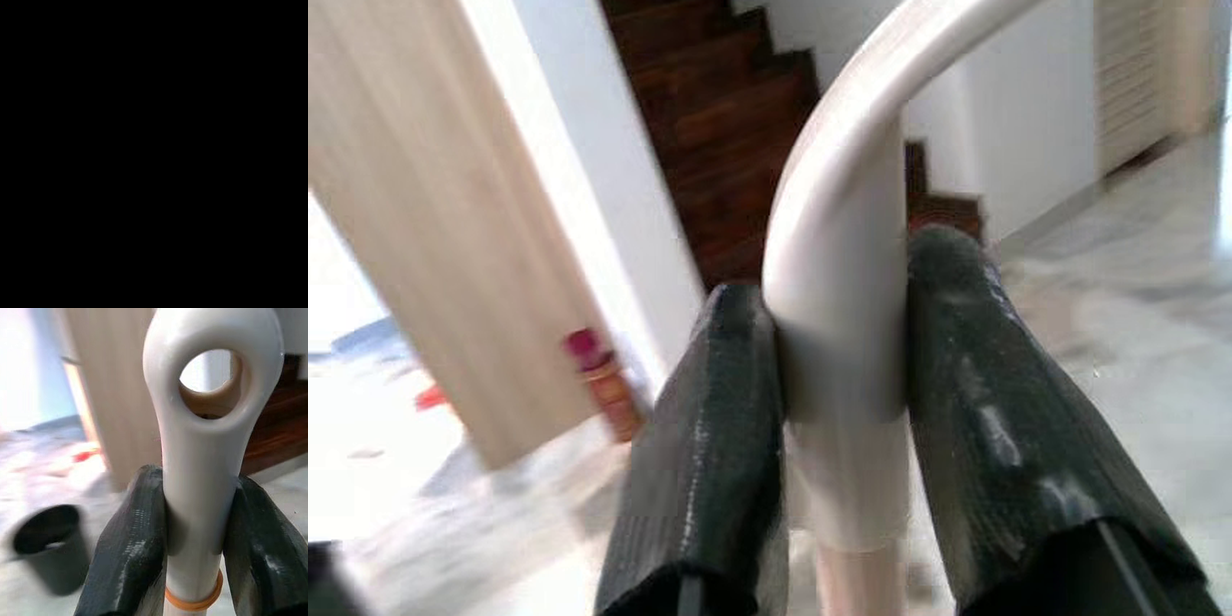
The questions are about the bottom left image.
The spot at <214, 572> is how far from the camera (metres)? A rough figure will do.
I'd say 0.09m.
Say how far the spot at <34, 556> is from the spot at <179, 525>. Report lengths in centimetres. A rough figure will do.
Estimated: 96cm.
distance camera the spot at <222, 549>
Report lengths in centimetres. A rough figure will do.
It's roughly 9cm from the lens.
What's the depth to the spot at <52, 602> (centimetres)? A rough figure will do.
Roughly 96cm from the viewpoint.
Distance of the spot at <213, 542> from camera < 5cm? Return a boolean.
False
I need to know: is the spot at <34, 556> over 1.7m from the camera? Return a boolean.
False
